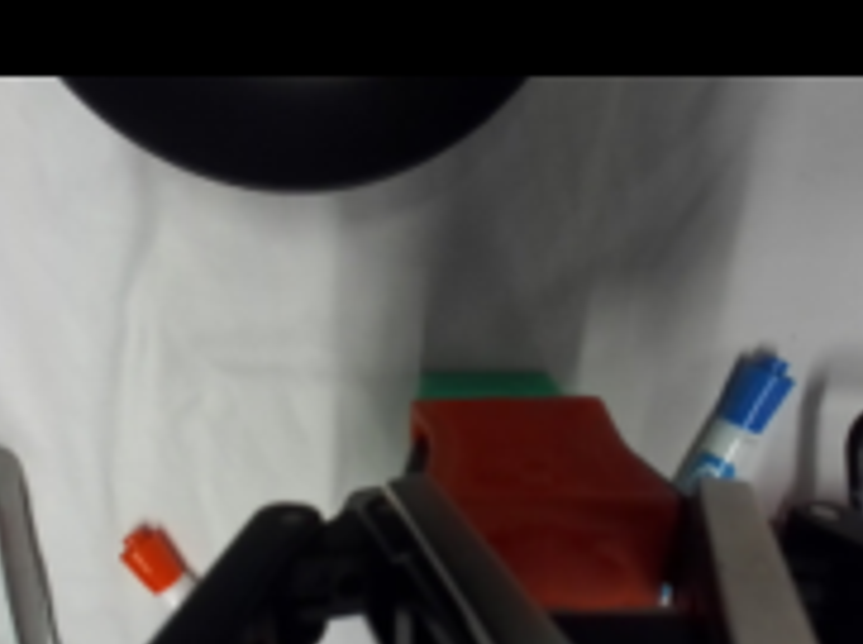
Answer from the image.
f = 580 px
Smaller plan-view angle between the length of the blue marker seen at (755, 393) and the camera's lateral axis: 61°
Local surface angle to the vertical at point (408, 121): 29°
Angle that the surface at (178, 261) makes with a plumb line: 90°
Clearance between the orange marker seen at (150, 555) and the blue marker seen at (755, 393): 0.224 m
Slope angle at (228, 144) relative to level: 59°
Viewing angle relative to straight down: 9°
